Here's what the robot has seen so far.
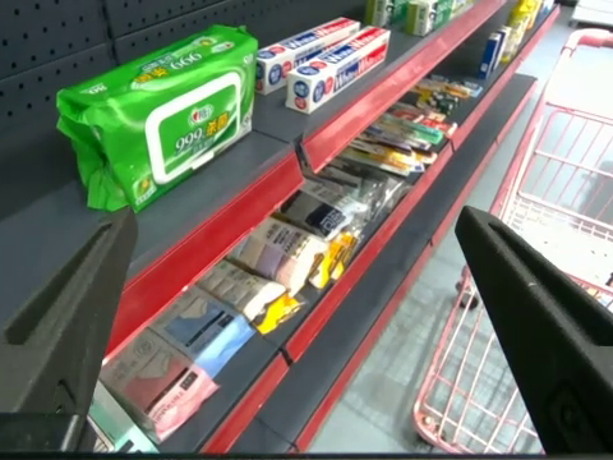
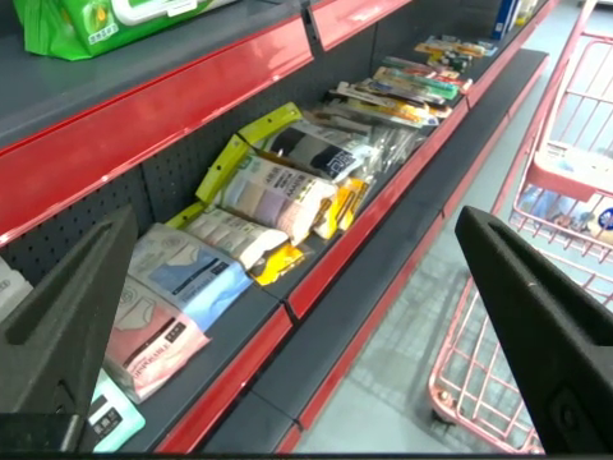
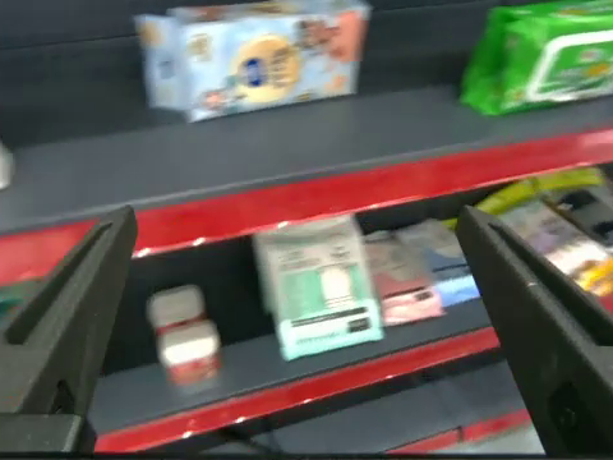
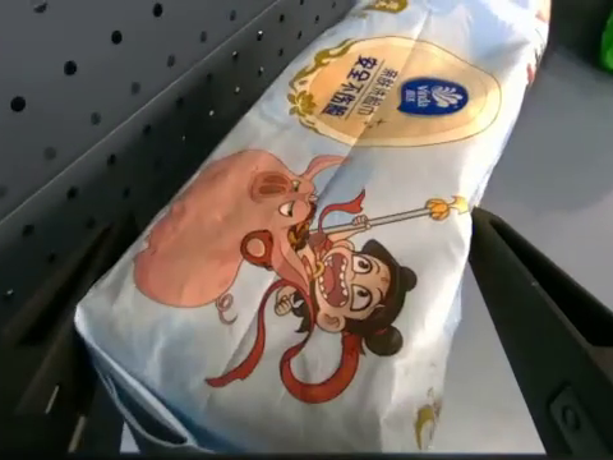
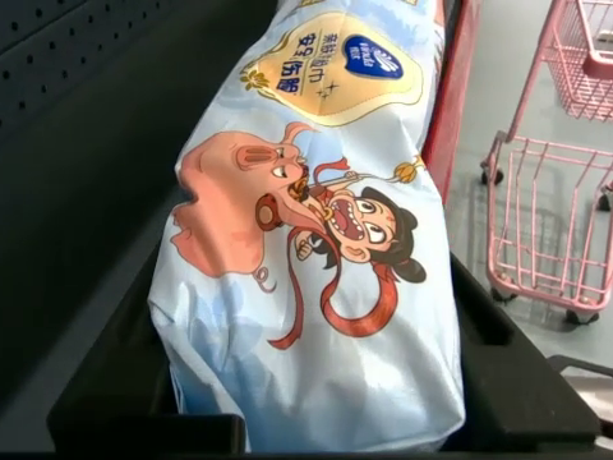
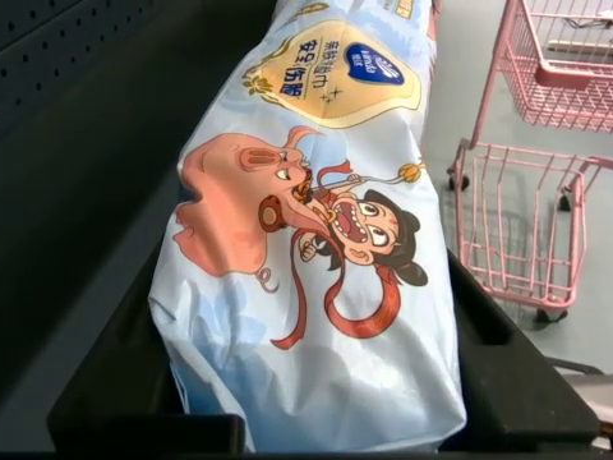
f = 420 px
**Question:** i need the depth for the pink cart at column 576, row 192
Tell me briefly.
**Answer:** About 163.6 cm.

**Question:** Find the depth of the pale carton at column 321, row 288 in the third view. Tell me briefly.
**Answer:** Around 73.8 cm.

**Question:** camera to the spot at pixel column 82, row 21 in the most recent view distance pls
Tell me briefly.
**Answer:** The depth is 37.6 cm.

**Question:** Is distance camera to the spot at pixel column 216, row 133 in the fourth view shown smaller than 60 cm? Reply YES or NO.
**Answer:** YES

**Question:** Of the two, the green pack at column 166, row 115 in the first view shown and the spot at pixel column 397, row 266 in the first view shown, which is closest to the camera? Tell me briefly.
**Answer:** The green pack at column 166, row 115 in the first view shown is nearer.

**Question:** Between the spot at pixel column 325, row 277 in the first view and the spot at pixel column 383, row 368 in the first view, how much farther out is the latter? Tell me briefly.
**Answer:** Depth difference is 42.9 cm.

